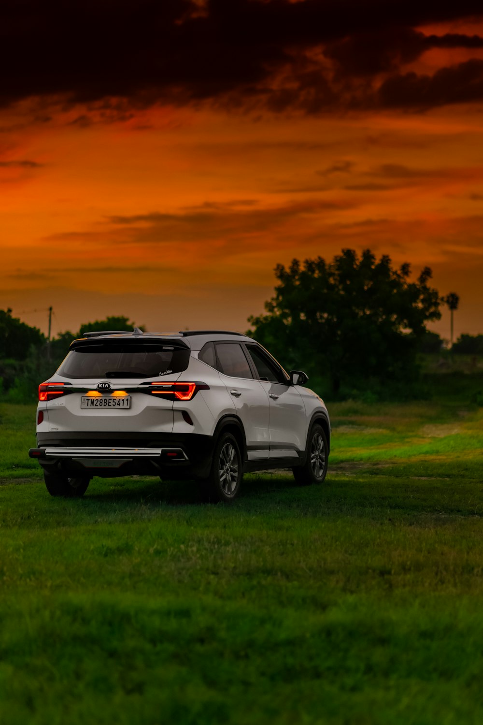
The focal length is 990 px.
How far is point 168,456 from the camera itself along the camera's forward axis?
10680mm

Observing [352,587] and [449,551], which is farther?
[449,551]

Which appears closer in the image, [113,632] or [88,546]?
[113,632]

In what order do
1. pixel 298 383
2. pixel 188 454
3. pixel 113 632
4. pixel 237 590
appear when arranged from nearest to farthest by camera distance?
1. pixel 113 632
2. pixel 237 590
3. pixel 188 454
4. pixel 298 383

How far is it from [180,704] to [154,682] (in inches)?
13.2

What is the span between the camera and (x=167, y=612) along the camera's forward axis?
560 cm

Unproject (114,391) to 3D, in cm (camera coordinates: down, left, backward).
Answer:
(32, 140, -1092)

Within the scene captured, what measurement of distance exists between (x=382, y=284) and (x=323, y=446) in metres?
48.9

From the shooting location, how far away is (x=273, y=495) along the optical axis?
12.4 m

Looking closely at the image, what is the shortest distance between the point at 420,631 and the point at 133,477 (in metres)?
11.0

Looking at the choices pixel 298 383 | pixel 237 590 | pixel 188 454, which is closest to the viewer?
pixel 237 590

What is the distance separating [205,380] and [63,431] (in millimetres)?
1707

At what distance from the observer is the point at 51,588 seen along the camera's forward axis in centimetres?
628

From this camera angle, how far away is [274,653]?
16.1ft

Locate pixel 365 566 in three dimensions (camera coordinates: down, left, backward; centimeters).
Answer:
(146, -89, -712)

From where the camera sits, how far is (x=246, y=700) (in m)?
4.29

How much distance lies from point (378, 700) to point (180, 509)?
6.40m

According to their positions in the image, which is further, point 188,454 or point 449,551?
point 188,454

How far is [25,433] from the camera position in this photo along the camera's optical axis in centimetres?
2458

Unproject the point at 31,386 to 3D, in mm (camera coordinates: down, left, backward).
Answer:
(1241, 10897, -51375)

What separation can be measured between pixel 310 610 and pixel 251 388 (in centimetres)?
667

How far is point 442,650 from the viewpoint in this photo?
5.04 m

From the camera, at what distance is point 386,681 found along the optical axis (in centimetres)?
457
